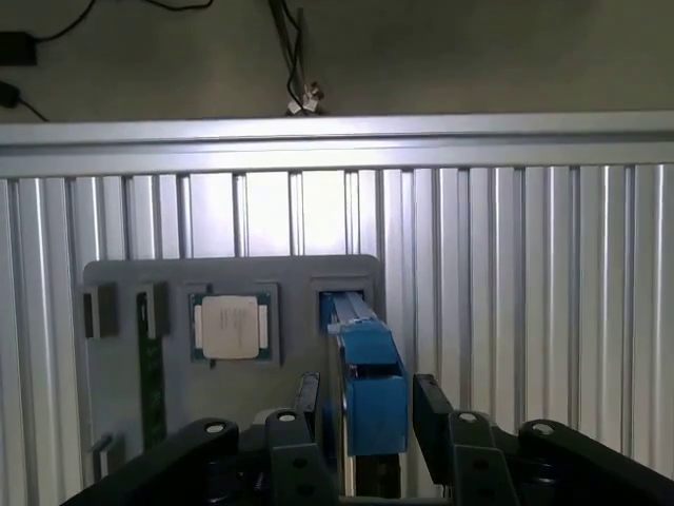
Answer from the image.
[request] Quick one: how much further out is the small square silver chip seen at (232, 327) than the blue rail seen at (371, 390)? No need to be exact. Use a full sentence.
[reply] From the viewpoint, the small square silver chip seen at (232, 327) is farther than the blue rail seen at (371, 390) by approximately 138 mm.
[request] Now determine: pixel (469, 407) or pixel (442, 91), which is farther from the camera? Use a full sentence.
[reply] Ranking pixel (469, 407) and pixel (442, 91) by depth, the farther comes out as pixel (442, 91).
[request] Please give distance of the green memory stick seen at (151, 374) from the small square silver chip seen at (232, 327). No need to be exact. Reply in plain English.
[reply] Straight-line distance, the green memory stick seen at (151, 374) to the small square silver chip seen at (232, 327): 63 mm.
